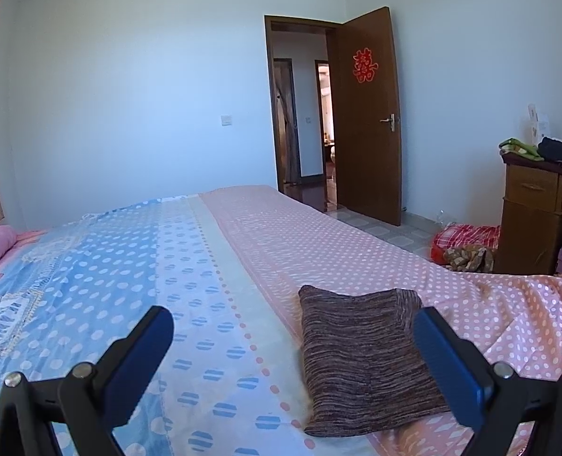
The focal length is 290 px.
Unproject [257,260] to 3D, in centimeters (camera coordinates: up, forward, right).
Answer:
(-8.5, 73.5, -6.1)

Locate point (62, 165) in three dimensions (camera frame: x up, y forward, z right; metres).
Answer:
(0.522, 1.894, -1.869)

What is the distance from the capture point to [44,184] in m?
1.851

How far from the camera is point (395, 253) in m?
0.684

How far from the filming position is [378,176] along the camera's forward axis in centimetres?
258.8

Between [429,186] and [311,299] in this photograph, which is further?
[429,186]

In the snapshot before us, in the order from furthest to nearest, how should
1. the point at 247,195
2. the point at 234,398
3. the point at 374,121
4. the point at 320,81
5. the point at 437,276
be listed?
the point at 320,81, the point at 374,121, the point at 247,195, the point at 437,276, the point at 234,398

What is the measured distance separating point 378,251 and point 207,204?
2.914ft

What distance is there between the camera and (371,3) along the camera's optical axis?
205.9 cm

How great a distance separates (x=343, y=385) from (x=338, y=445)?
0.078m

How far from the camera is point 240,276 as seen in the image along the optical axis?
0.662 m

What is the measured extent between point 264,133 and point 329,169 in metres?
2.357

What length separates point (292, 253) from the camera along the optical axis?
752 mm

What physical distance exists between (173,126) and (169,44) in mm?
761

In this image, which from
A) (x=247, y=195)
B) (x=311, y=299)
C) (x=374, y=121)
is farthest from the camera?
(x=374, y=121)

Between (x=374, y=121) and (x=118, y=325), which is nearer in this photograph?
(x=118, y=325)

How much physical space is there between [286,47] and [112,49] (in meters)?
2.845

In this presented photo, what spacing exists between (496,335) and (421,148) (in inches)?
84.04

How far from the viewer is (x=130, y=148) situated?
2.123 metres

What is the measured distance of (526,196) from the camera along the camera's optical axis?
931 millimetres

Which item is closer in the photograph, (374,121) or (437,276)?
(437,276)

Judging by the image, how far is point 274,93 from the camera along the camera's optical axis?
2.495 meters

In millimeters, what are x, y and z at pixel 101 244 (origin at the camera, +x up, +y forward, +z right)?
(-62, 942, -683)
